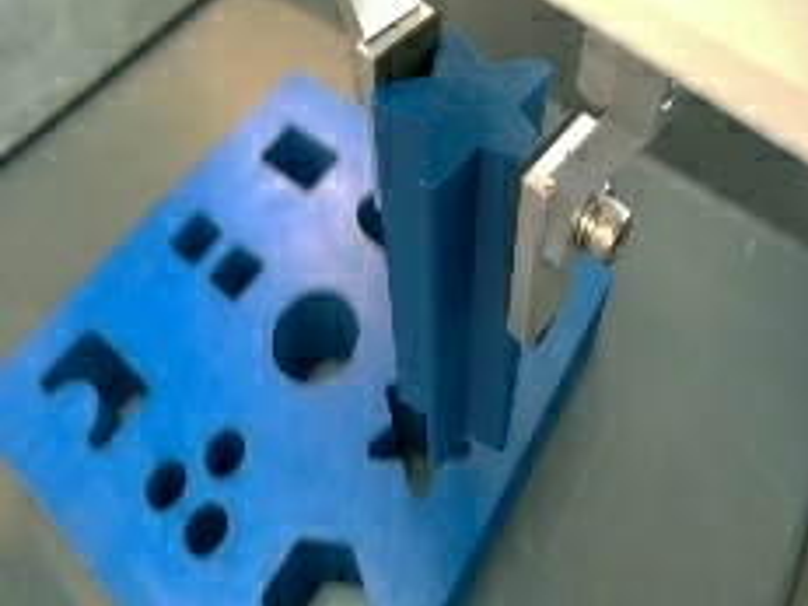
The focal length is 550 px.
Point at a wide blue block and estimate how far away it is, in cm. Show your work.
Location: (201, 415)
Edges: (75, 293), (477, 561)
Size in pixels = √((477 − 75)² + (561 − 293)²) = 483 px
True size ≈ 23.1 cm
Depth = focal length × true size / size in pixels = 550 × 23.1 / 483 = 26.3 cm
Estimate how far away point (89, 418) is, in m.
0.25
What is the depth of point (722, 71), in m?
0.07
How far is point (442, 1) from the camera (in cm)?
41.8
